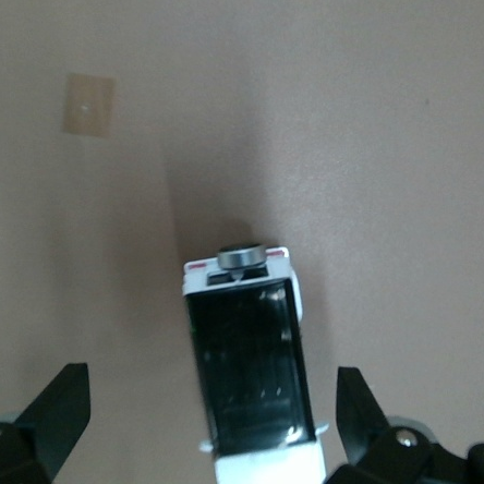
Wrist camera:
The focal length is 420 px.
Operator: Looking at the image, how far left or right of the fingertips is the black rectangular roof located at (x=247, y=370) (centimetres)?
Robot: 1.2 centimetres to the right.
Operator: Work out how far the black rectangular roof located at (x=247, y=370) is from the camera's viewpoint. (in centimetres)
Robot: Around 16.5 centimetres.
